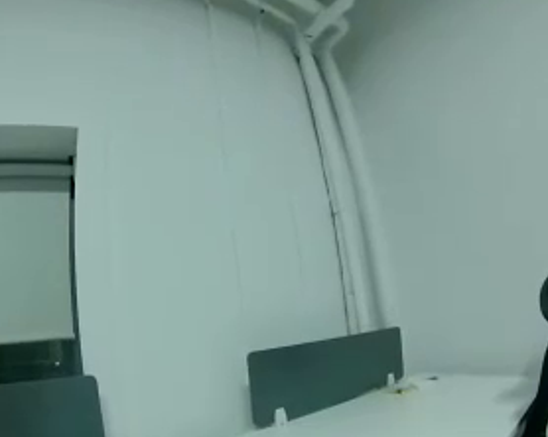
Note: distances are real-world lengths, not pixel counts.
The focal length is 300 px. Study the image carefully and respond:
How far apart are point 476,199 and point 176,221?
1.242 meters

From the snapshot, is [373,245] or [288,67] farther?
[288,67]

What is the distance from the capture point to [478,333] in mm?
1123

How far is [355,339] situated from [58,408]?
1006 millimetres

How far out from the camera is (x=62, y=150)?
36.41 inches

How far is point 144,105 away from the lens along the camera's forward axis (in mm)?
1053

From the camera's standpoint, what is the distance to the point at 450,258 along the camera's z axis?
128.6 cm

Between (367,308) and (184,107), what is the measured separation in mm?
1095

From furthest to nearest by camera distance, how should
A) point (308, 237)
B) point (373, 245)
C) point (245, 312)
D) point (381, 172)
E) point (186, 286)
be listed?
1. point (381, 172)
2. point (373, 245)
3. point (308, 237)
4. point (245, 312)
5. point (186, 286)

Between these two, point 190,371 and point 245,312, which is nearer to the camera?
point 190,371

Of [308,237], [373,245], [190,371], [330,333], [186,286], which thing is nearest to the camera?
[190,371]

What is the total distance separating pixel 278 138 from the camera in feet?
4.614

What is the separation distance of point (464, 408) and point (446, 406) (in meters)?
0.062

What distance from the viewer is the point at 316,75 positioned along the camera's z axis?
5.699 ft

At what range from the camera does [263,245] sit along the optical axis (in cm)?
112.1

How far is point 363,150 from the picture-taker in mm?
1730

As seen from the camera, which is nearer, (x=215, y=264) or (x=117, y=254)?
(x=117, y=254)

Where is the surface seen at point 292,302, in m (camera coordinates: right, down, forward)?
(0.075, 0.313, 1.104)

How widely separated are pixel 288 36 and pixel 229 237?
1466 mm

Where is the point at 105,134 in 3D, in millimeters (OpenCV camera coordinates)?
(-536, -301, 917)

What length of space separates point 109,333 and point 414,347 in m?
1.343

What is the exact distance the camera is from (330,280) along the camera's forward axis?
1.269m

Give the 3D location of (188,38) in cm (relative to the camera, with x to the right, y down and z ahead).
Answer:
(-36.5, -85.5, 133.8)
